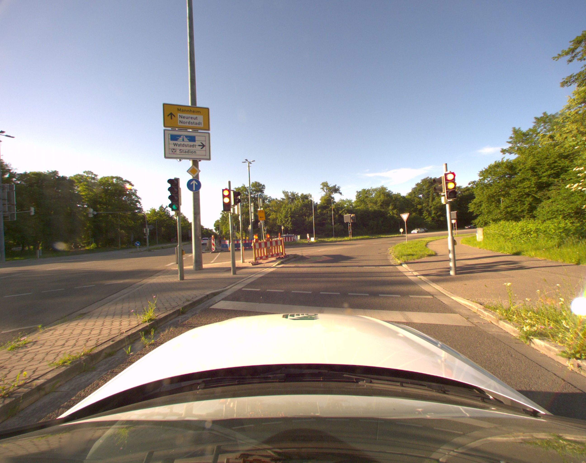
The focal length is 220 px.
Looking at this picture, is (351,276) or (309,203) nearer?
(351,276)

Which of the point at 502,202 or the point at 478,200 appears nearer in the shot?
the point at 502,202

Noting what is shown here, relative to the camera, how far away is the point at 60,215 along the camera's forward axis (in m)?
44.5

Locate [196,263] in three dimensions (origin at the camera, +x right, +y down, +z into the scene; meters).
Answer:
(-5.57, 1.84, 12.10)

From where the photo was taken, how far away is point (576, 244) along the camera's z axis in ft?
23.6

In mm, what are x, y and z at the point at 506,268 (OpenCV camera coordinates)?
(6718, 1219, 7029)

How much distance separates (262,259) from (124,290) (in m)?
6.26

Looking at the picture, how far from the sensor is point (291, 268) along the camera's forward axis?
30.4ft

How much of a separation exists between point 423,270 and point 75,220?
6887 cm

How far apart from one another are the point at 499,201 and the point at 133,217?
3337 inches

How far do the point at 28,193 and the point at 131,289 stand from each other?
53424 mm

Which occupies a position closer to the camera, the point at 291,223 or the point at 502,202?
the point at 502,202

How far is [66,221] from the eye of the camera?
44520 millimetres

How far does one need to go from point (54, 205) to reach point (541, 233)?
68065 mm

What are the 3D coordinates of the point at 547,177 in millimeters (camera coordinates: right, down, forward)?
(22092, -4616, 19352)

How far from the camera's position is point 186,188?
31.5ft

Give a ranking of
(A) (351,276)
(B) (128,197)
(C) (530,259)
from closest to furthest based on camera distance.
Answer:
1. (A) (351,276)
2. (C) (530,259)
3. (B) (128,197)

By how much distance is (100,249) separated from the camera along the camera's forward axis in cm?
5554

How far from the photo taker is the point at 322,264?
33.2 feet

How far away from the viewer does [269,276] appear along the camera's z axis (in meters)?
7.58

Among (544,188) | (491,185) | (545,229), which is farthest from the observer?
(491,185)

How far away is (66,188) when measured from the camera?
45.2m

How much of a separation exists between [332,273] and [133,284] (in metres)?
6.72
